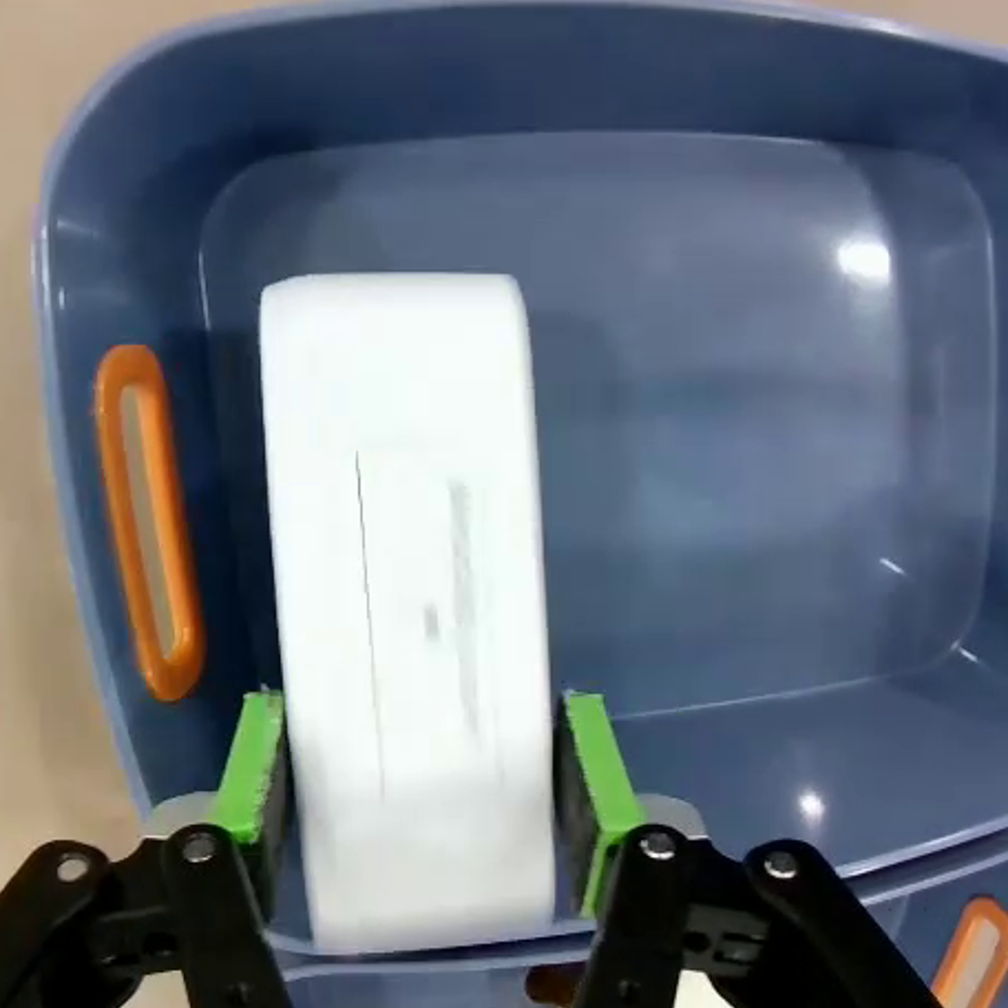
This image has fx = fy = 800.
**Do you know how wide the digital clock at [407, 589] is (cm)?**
4.5 centimetres

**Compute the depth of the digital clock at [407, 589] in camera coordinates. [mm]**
131 millimetres

